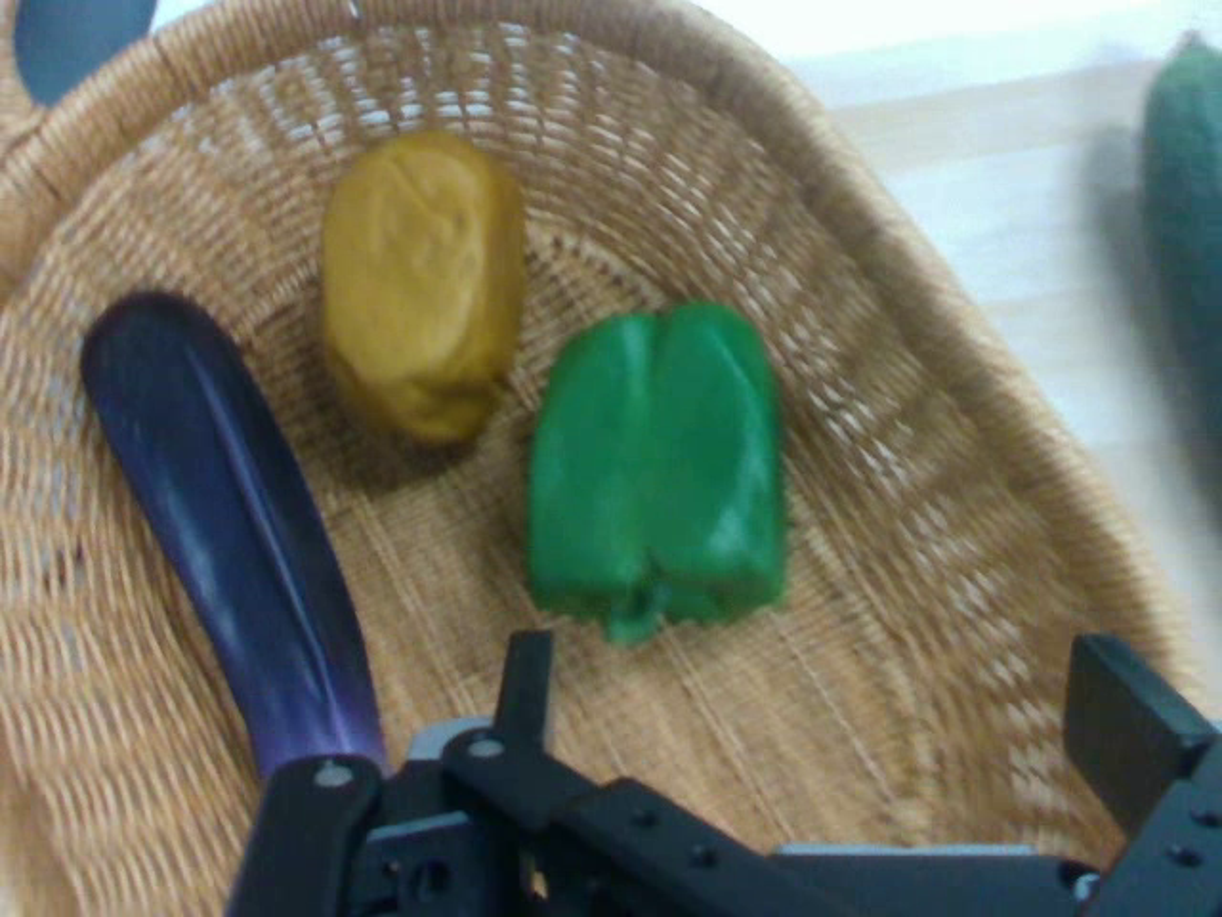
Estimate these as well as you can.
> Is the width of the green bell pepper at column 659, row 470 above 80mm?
No.
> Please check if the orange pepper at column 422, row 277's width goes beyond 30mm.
Yes.
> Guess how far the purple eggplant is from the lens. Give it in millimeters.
Approximately 312mm.
